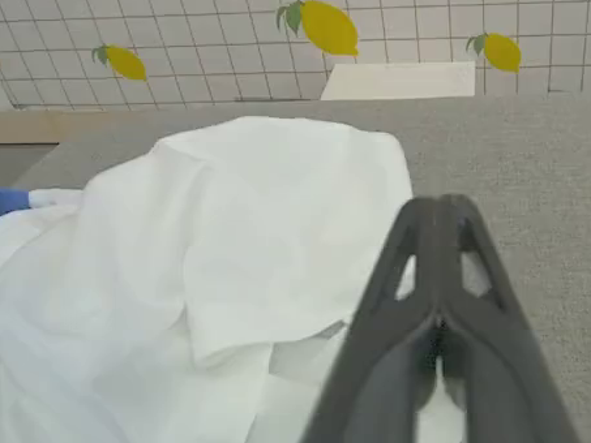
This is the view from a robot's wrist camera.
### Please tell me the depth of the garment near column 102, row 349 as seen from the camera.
21.9 cm

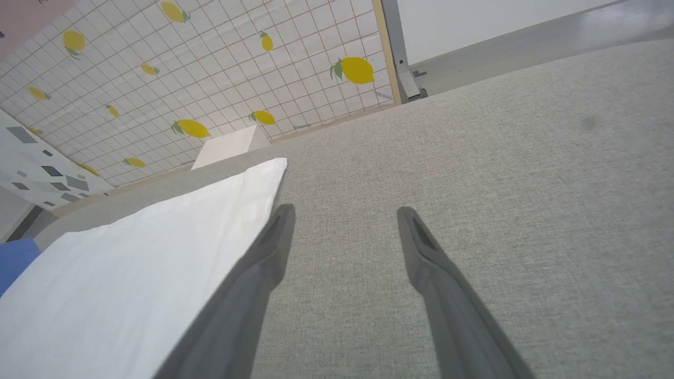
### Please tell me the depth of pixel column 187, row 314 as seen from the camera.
19.9 cm

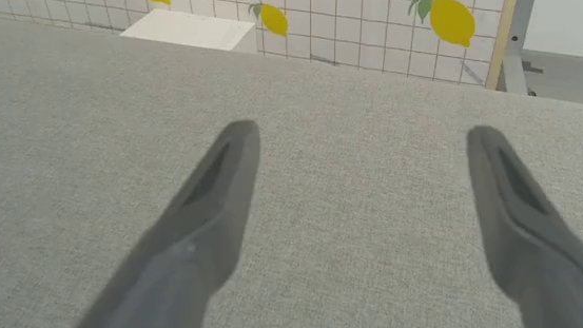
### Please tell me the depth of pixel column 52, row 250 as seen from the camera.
29.0 cm

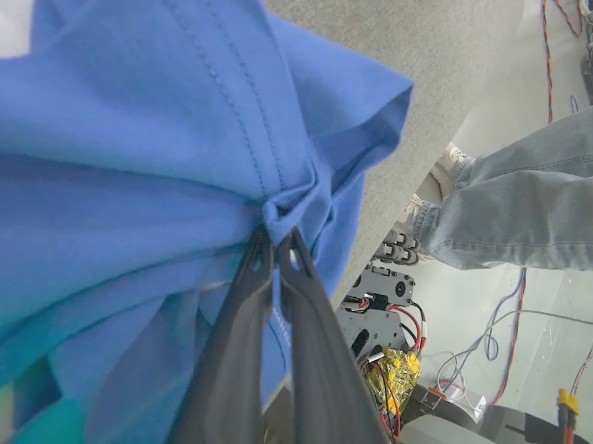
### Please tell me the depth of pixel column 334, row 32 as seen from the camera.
18.4 cm

